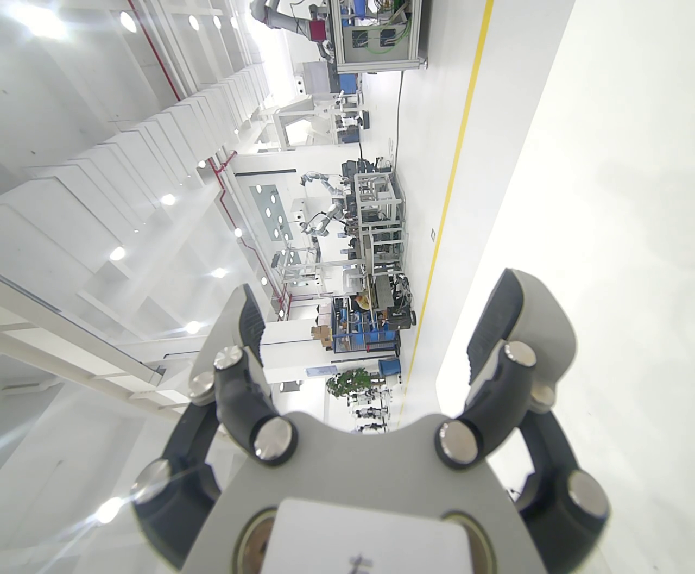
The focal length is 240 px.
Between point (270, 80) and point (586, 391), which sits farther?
point (270, 80)

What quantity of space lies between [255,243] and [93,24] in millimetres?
4293

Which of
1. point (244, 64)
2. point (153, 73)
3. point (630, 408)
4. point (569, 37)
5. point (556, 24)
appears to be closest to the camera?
point (630, 408)

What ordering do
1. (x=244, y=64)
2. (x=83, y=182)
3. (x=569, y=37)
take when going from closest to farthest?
(x=569, y=37) → (x=83, y=182) → (x=244, y=64)

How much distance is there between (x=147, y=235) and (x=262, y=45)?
5169 millimetres

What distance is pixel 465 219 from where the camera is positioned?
204.2cm

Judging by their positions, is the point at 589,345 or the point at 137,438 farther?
the point at 137,438

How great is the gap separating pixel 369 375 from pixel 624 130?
253.36 inches

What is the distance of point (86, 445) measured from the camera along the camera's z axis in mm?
3512

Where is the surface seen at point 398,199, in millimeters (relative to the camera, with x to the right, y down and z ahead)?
(477, -1102, 3839)

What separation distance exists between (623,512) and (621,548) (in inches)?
1.49

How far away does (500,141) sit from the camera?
147.1cm

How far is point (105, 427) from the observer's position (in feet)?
12.616

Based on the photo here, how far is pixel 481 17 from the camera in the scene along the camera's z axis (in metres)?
1.506

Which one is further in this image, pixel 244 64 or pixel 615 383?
pixel 244 64

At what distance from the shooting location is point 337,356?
5903mm

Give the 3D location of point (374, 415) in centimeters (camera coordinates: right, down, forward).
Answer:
(18.4, 397.8, 655.8)

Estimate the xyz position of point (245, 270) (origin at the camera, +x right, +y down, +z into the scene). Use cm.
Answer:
(-319.5, 5.6, 625.5)

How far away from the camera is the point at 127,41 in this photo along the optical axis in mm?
3804

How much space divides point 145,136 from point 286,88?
387.4cm

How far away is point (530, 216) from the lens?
12.30 inches

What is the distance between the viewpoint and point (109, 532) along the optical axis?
3491 millimetres

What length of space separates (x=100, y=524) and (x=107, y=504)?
0.759ft
